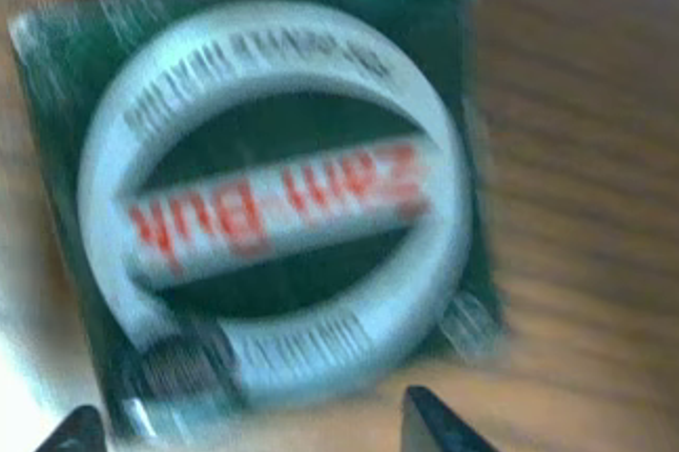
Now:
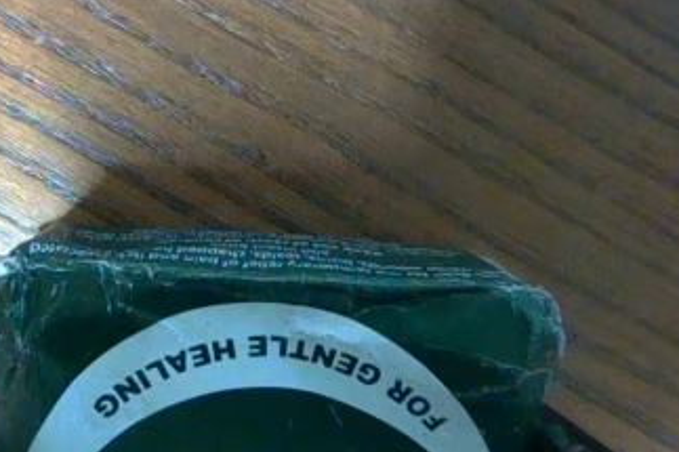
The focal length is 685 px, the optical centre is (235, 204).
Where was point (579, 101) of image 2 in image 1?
out of view
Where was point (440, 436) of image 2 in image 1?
moved
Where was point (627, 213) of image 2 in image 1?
out of view
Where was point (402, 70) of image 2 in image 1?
out of view
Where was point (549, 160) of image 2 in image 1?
out of view
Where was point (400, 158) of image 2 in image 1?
out of view
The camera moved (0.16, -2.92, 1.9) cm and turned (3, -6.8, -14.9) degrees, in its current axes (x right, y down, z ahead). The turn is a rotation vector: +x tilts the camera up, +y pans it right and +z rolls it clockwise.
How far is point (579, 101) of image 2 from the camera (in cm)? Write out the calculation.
Same point in image 1: out of view, so can't triangulate
Estimated depth: about 9.7 cm
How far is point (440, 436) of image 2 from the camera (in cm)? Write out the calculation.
Same point in image 1: it moved, so can't triangulate
Estimated depth: about 7.1 cm
